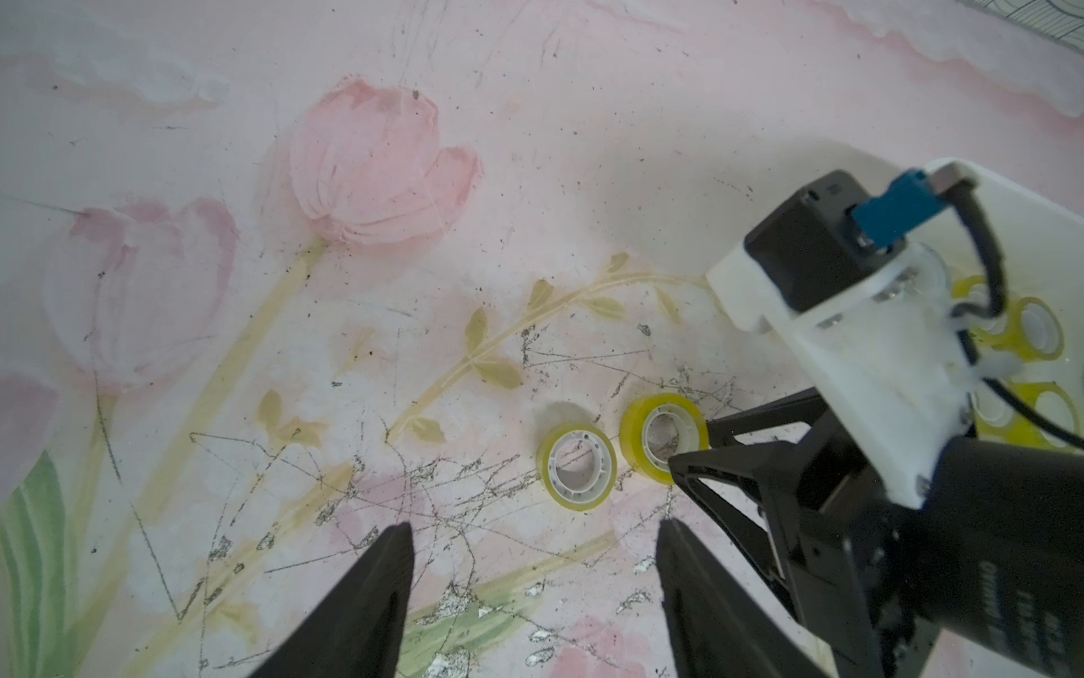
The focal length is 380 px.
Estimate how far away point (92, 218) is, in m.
0.202
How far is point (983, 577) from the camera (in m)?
0.107
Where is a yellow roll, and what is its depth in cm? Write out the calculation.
Location: (573, 436)
Endpoints: (537, 467), (615, 467)
Apparent span = 615 - 537 = 78 px
Real span: about 4.3 cm
Distance from the camera = focal length * real span / apparent span = 380 * 4.3 / 78 = 20.9 cm
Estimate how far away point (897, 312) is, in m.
0.123
